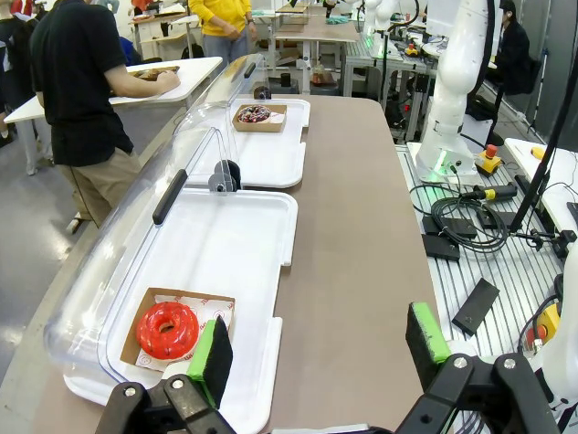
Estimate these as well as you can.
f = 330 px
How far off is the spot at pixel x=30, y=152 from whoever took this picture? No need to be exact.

2.2 metres.

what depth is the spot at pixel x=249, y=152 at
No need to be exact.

0.8 metres.

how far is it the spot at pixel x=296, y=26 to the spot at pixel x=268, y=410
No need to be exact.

2.5 metres.

